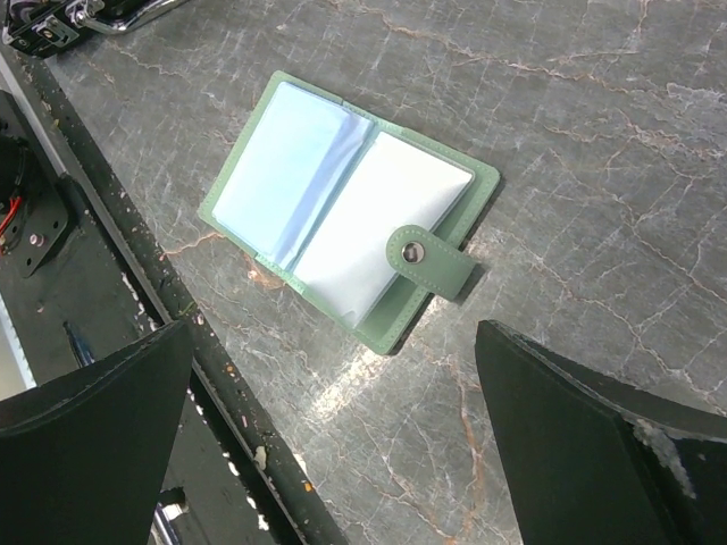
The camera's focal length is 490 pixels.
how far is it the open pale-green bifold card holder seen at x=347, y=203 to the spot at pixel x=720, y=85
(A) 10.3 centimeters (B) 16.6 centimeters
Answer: B
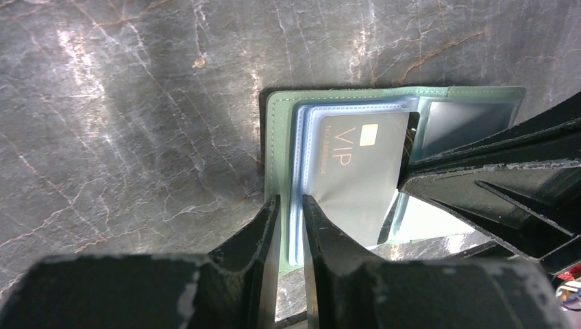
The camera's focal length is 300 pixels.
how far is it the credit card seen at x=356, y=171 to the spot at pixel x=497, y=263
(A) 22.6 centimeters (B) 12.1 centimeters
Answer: B
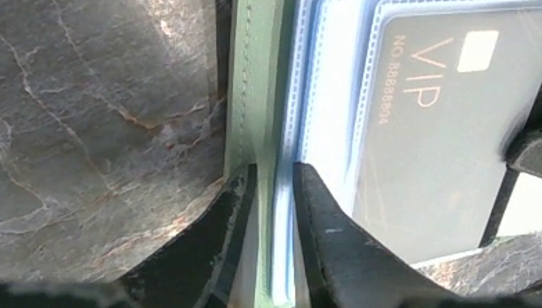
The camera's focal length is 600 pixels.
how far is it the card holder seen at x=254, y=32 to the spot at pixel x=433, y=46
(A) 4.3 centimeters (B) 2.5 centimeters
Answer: A
